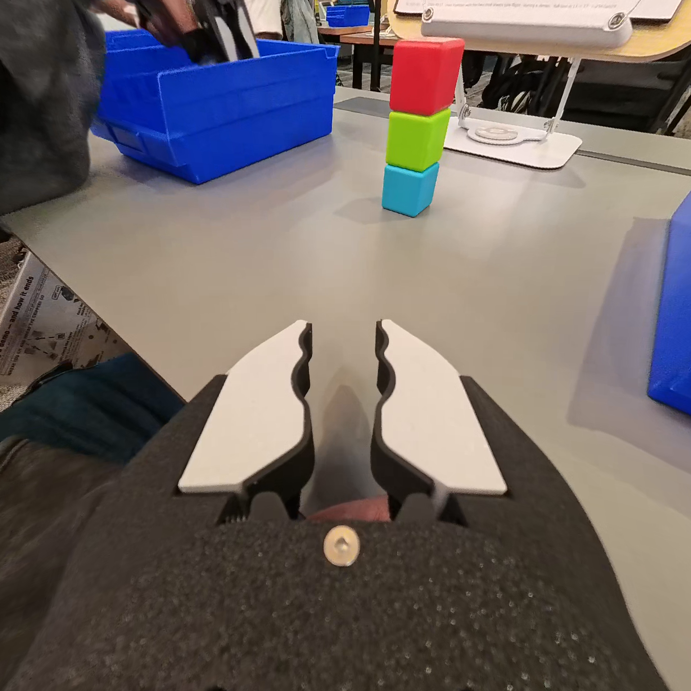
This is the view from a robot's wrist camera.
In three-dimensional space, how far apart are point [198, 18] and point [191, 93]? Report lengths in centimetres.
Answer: 10.9 cm
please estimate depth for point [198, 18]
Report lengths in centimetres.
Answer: 32.2 cm
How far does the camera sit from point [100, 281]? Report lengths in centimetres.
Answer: 23.7 cm
